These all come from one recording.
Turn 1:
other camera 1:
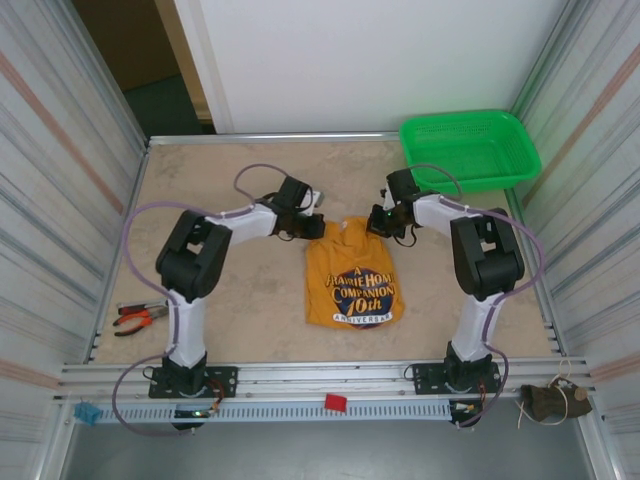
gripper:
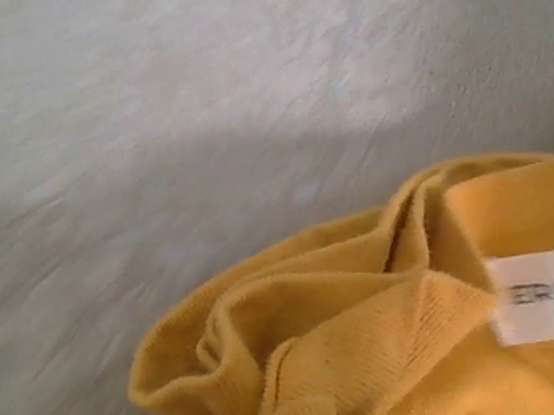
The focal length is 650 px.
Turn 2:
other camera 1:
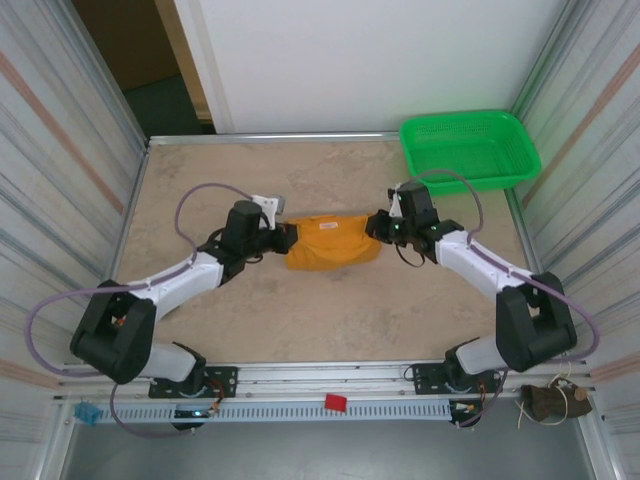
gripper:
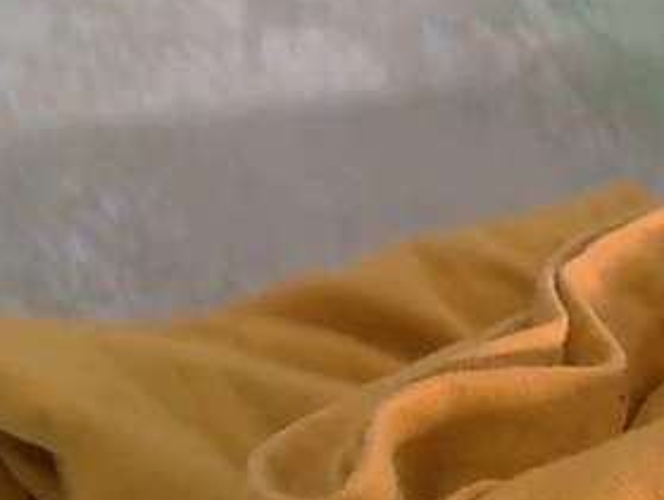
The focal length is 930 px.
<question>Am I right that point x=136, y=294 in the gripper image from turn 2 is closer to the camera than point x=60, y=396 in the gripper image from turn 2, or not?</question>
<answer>no</answer>
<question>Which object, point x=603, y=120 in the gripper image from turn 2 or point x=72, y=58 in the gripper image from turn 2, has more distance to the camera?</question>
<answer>point x=603, y=120 in the gripper image from turn 2</answer>
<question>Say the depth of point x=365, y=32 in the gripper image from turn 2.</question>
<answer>approximately 31 centimeters</answer>
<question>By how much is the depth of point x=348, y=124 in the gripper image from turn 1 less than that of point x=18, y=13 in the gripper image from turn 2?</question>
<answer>14 centimeters</answer>
